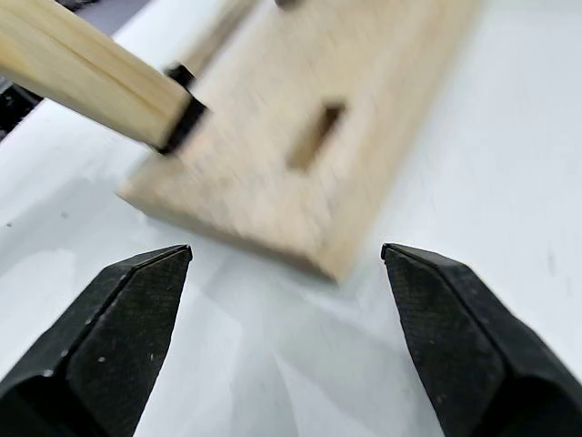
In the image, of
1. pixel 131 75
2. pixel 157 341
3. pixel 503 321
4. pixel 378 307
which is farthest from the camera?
pixel 131 75

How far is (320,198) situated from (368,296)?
0.134 ft

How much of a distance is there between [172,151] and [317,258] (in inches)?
4.77

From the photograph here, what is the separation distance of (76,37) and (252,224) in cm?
12.6

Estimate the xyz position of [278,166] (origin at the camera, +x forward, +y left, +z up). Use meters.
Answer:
(0.126, 0.005, 0.032)

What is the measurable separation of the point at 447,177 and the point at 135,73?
0.161m

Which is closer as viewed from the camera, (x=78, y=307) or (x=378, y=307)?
(x=78, y=307)

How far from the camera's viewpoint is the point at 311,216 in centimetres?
10.4

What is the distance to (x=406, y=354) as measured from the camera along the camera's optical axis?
3.53 inches

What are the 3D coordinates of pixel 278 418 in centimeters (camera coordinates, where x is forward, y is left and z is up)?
(9.7, 0.4, -6.4)

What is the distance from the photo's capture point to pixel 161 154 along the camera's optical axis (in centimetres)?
17.1

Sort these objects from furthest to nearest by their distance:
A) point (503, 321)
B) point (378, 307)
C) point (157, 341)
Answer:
point (378, 307) > point (157, 341) > point (503, 321)

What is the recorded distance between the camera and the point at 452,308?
0.061 meters

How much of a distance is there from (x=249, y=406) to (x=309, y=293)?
1.86 inches

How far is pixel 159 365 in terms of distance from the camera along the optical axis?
77mm

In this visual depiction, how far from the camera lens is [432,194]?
0.355ft

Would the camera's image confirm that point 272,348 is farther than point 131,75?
No

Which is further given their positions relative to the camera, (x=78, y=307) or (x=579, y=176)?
(x=579, y=176)

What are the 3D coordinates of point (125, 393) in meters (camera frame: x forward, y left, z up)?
(0.062, 0.037, -0.036)

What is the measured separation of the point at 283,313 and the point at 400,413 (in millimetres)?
52

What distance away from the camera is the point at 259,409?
0.102 metres

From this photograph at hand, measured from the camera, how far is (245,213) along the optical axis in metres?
0.121

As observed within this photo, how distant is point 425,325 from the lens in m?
0.073
